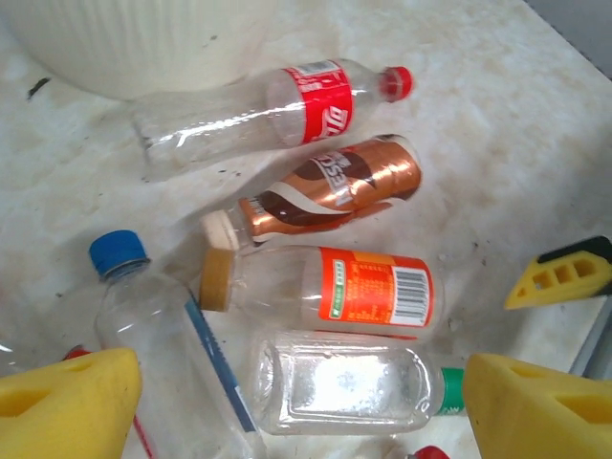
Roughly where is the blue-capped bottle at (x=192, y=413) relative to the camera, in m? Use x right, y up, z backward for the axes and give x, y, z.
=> -0.067, -0.114, -0.235
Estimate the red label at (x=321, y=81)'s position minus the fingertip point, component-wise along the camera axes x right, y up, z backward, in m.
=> 0.016, 0.148, -0.189
